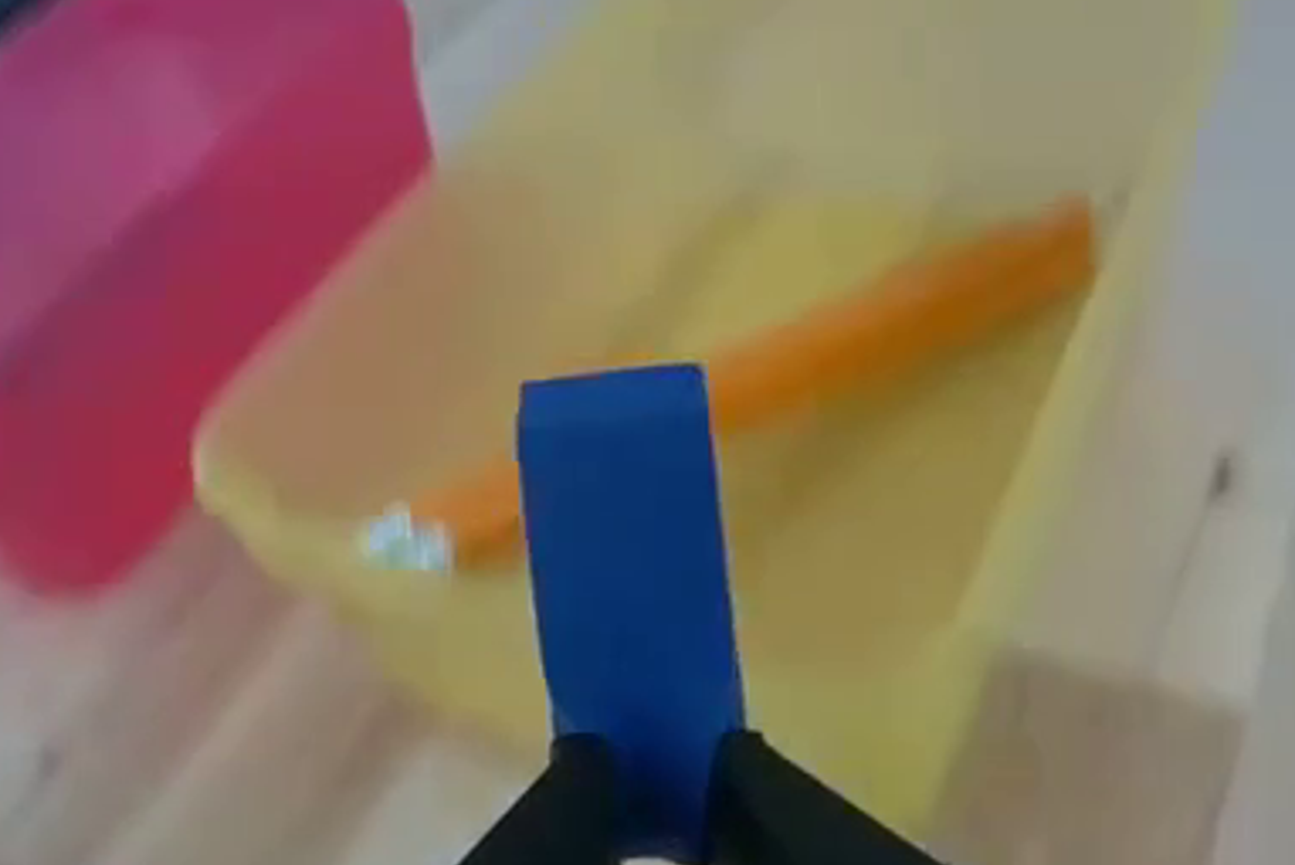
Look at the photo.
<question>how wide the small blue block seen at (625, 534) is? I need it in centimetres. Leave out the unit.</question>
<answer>2</answer>
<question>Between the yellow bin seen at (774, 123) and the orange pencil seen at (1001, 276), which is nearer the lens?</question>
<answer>orange pencil</answer>
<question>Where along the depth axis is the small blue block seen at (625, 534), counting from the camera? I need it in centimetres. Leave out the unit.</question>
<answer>10</answer>
